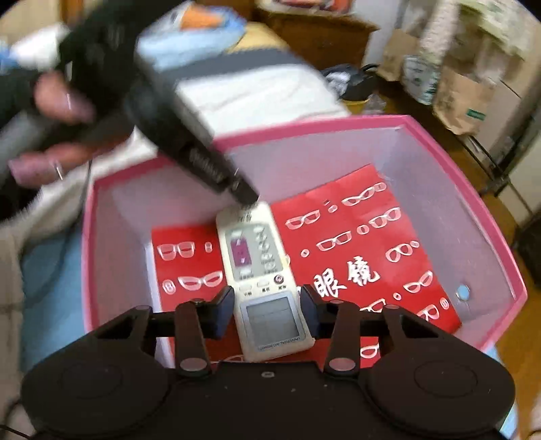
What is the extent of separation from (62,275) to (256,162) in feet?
0.87

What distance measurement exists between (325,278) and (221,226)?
10.6cm

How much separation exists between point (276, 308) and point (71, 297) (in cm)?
23.0

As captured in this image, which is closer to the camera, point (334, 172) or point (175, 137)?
point (175, 137)

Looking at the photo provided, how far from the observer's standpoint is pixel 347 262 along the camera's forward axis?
0.23m

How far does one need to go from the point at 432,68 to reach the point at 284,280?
1325 mm

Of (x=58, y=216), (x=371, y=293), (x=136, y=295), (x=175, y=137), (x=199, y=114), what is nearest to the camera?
(x=175, y=137)

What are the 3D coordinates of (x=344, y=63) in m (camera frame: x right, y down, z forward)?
(0.309, -0.692, 0.817)

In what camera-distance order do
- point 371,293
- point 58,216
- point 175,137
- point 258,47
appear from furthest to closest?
point 258,47
point 58,216
point 371,293
point 175,137

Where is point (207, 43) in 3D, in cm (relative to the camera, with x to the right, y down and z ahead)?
(-15.2, -48.0, 48.8)

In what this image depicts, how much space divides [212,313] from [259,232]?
0.14 m

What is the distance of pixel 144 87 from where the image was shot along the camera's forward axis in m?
0.09

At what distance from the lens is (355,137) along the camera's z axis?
0.747ft

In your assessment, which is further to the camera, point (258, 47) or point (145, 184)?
point (258, 47)

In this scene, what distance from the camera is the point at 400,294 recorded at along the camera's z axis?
20.9cm

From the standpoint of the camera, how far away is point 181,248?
23.0 cm

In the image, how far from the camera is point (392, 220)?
240 mm

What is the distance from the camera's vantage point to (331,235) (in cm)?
24.3

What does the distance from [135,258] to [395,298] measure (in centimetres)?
24.1

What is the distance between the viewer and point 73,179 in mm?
281

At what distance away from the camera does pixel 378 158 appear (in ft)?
0.85

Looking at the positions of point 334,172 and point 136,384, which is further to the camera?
point 334,172

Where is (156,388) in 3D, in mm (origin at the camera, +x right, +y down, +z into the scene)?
(-25, 35, 45)
